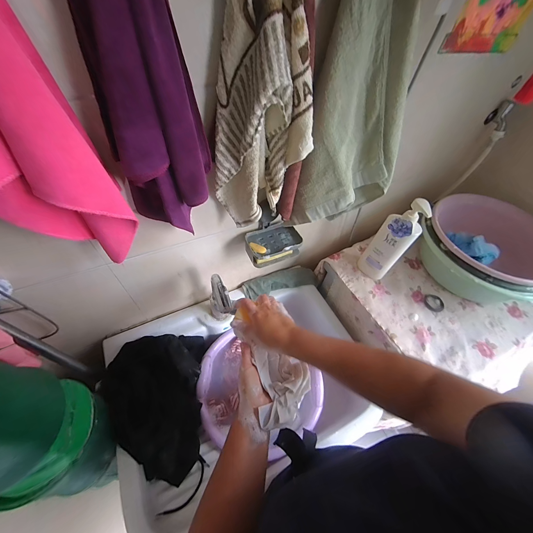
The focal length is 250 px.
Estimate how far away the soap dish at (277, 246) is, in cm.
64.2
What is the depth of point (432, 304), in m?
0.726
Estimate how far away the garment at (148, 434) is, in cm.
60.2
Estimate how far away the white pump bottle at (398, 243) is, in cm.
67.2
